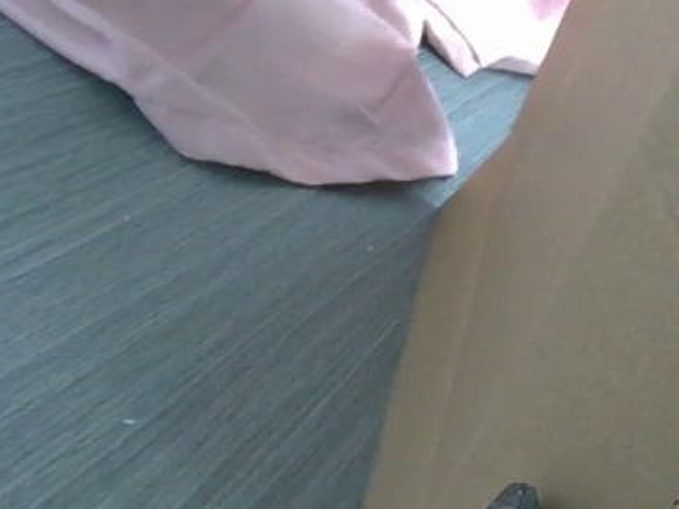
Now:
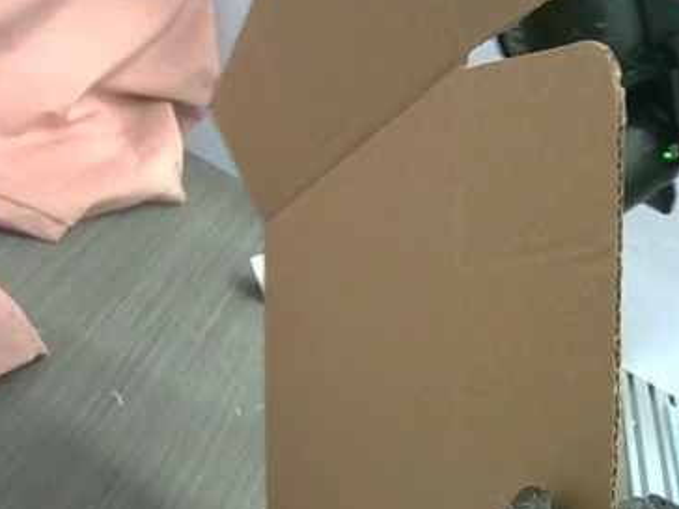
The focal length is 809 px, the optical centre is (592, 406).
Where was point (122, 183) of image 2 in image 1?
[525, 48]
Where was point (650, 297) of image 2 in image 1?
out of view
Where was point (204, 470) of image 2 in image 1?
hidden
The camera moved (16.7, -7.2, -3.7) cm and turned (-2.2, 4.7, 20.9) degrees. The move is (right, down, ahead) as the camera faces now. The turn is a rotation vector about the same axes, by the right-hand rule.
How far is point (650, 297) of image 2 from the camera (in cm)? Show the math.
Match in image 1: out of view, so can't triangulate
Estimated depth ≈ 88.0 cm
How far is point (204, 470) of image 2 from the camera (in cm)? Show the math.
Match in image 1: hidden, so can't triangulate
Estimated depth ≈ 48.9 cm
